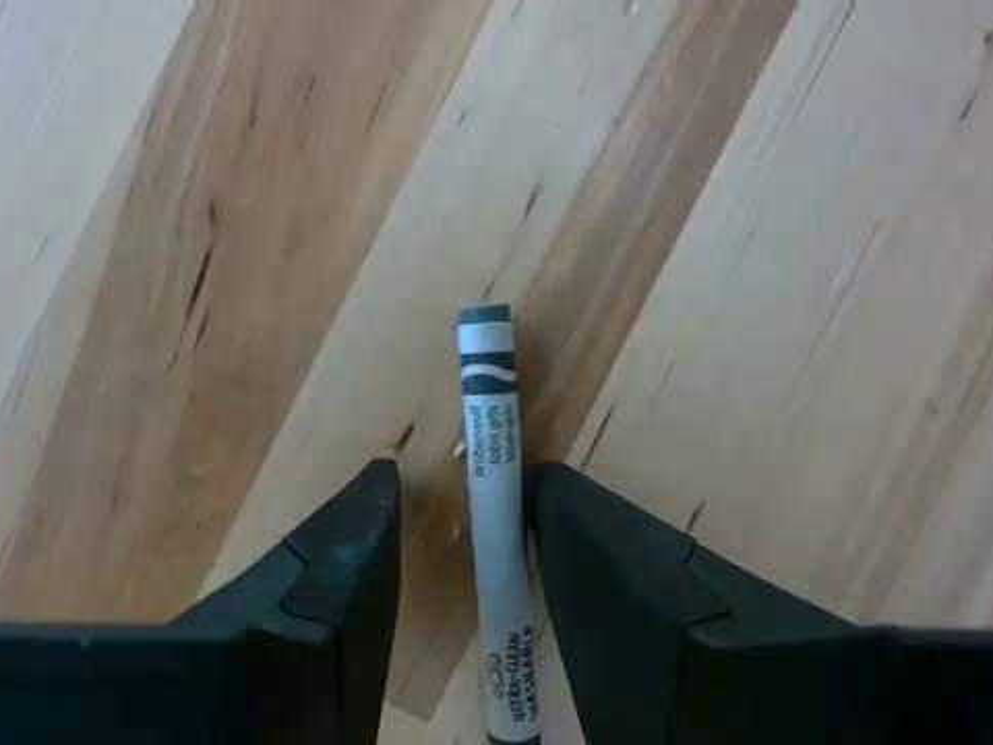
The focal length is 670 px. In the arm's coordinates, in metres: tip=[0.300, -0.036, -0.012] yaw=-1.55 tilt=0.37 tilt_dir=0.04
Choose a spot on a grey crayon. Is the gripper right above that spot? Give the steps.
Grey crayon: at (493, 477)
Where the gripper would land: (477, 494)
Error right in the picture ≈ 0.001 m
Error up in the picture ≈ 0.004 m
Picture right, in the arm's axes = (cos(yaw), sin(yaw)) = (cos(-1.55), sin(-1.55)) = (0.021, -1.000)
Picture up, in the arm's axes = (-sin(yaw), cos(yaw)) = (1.000, 0.021)
Move = error right · picture right + error up · picture up = 0.001 · (0.021, -1.000) + 0.004 · (1.000, 0.021) = (0.004, -0.001) m
Goal = tip + move = (0.300, -0.036) + (0.004, -0.001) = (0.304, -0.037) m
Length of the move = √(0.004² + (-0.001)²) = 0.004 m
Lined up (within 0.02 m)? 0.004 < 0.02, so yes
